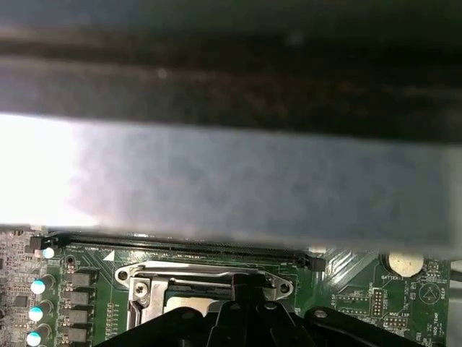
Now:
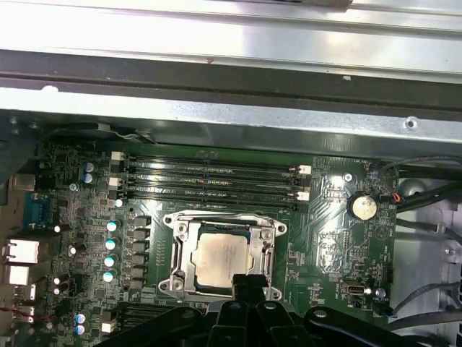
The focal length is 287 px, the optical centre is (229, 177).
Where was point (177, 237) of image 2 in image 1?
[135, 301]
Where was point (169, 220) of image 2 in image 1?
[124, 275]
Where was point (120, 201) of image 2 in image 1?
[50, 250]
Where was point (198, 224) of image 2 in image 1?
[165, 283]
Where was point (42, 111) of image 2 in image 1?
out of view
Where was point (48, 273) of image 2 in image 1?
out of view
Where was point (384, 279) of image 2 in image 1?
out of view
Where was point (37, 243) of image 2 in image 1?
out of view
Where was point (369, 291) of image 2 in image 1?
out of view
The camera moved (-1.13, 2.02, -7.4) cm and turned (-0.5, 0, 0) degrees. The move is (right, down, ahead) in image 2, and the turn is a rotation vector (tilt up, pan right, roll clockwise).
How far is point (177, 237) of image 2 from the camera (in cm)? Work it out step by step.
Match in image 1: (135, 301)
Lens distortion: small
Corrected for the turn = (135, 301) rotated by (0.5, 0, 0) degrees = (135, 298)
Parallax in y = 298 − 237 = 61 px
Pixels from centre = 298 − 177 = 121 px
Depth = (focal length × move down − pixels from centre × move ahead) ÷ parallax = (287 × 2.02 − 121 × (-7.4)) ÷ 61 = (579.74 − (-895.4)) ÷ 61 = 1475.14 ÷ 61 = 24.2 cm
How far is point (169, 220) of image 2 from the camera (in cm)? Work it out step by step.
Match in image 1: (124, 275)
Lens distortion: small
Corrected for the turn = (124, 275) rotated by (0.5, 0, 0) degrees = (124, 272)
Parallax in y = 272 − 220 = 52 px
Pixels from centre = 272 − 177 = 95 px
Depth = (focal length × move down − pixels from centre × move ahead) ÷ parallax = (287 × 2.02 − 95 × (-7.4)) ÷ 52 = (579.74 − (-703)) ÷ 52 = 1282.74 ÷ 52 = 24.7 cm
